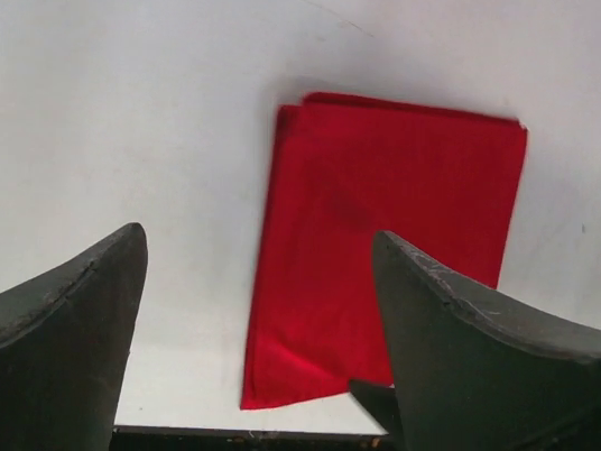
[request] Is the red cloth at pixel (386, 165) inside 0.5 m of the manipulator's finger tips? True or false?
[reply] True.
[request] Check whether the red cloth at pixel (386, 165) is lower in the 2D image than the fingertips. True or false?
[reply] False.
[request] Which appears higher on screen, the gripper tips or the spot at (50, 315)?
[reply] The gripper tips.
